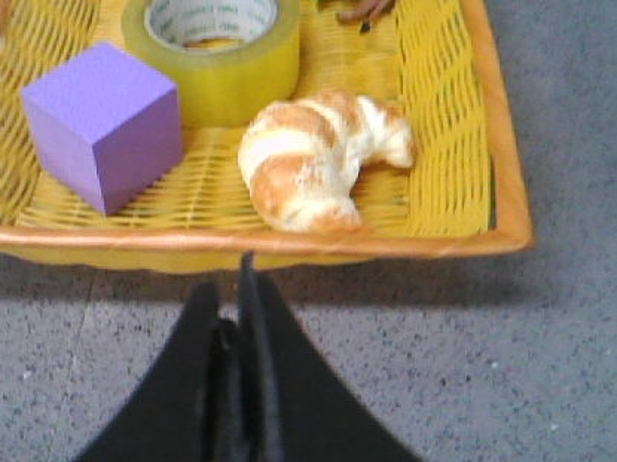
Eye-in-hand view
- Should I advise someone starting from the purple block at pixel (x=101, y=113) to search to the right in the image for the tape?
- yes
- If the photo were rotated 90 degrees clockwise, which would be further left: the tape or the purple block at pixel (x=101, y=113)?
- the purple block
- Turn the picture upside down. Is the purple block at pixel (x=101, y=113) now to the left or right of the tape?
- right
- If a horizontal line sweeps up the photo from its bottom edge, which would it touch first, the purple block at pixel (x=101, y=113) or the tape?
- the purple block
